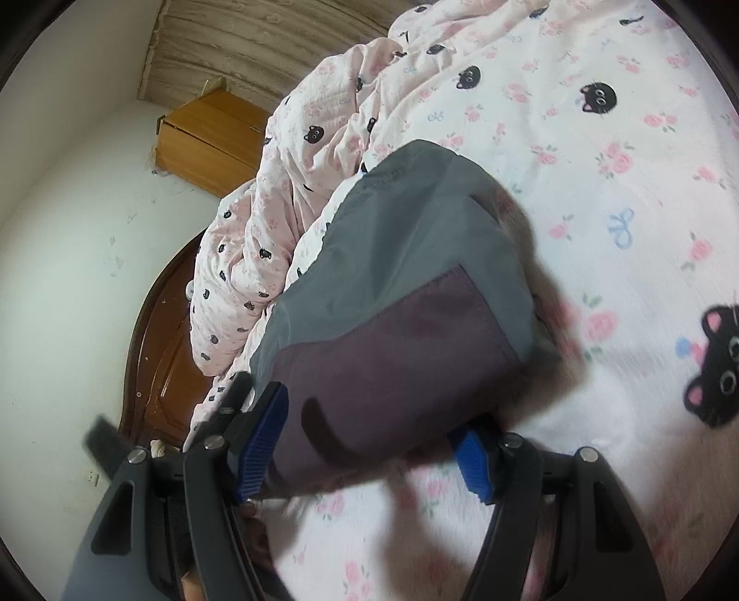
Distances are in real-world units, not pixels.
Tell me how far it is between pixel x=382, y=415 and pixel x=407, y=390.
14 mm

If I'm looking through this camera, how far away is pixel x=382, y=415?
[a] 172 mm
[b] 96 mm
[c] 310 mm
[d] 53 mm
b

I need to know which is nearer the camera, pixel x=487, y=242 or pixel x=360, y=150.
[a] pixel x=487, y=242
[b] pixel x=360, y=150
a

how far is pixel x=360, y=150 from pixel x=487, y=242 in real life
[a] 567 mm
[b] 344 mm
b

